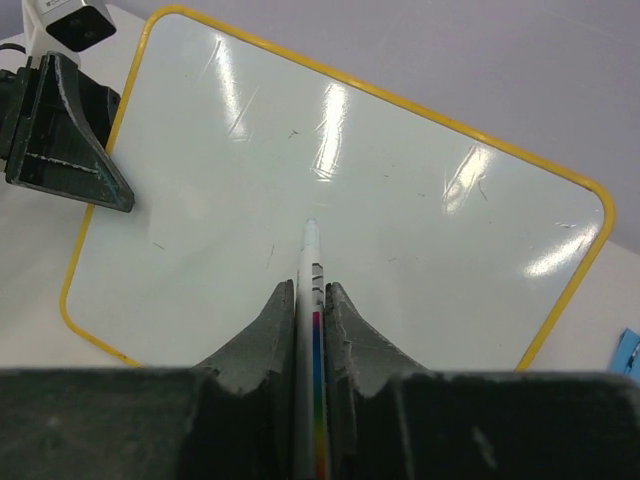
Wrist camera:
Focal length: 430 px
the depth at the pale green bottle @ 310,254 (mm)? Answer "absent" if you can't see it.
absent

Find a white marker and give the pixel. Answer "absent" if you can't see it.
310,255

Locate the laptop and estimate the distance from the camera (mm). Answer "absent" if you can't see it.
absent

